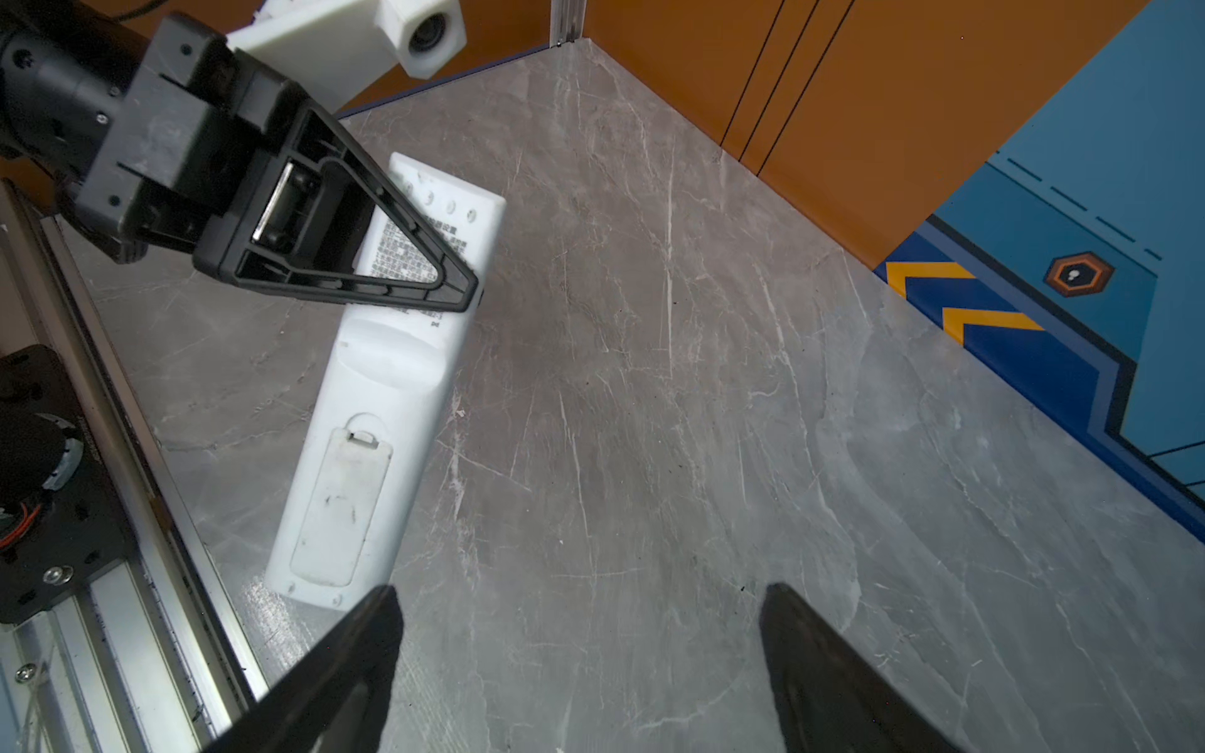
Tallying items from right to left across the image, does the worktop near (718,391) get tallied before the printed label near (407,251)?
Yes

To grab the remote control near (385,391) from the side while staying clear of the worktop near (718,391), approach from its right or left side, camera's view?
Left

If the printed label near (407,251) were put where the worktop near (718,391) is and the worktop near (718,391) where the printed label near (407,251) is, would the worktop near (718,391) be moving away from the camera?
No

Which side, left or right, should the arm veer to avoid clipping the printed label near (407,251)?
Right

